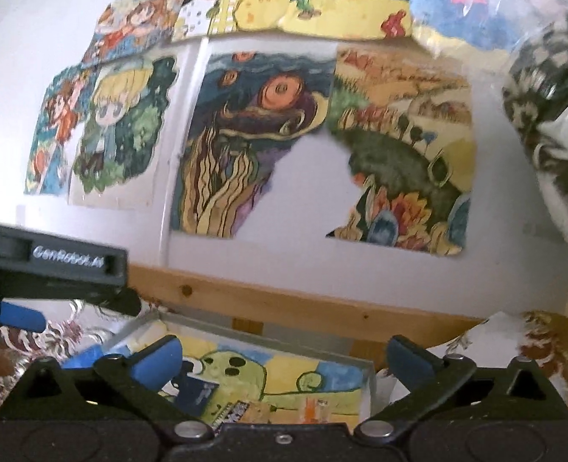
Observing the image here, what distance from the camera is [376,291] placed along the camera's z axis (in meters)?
0.50

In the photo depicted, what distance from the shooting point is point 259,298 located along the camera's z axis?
0.47 m

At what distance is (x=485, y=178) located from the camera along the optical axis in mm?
471

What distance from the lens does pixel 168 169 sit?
578 mm

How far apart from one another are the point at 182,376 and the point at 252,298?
160 mm

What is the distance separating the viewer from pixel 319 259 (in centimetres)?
52.4

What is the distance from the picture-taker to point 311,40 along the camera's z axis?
1.764 feet

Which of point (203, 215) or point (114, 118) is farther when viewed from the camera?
point (114, 118)

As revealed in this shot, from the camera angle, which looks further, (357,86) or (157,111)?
(157,111)

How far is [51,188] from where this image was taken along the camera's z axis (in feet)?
2.14

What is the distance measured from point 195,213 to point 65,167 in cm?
40.7

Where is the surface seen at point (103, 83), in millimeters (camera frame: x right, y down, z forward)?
(-440, -374, 631)

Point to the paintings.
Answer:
(256, 138)

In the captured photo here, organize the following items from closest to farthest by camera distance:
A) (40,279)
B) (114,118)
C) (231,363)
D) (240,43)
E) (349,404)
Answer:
(40,279), (349,404), (231,363), (240,43), (114,118)

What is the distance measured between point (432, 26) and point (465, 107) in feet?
0.59

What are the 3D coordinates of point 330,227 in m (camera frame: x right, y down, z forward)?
(0.076, -0.006, 0.523)

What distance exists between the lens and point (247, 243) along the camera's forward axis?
548 millimetres

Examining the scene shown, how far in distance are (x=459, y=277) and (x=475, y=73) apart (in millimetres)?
390
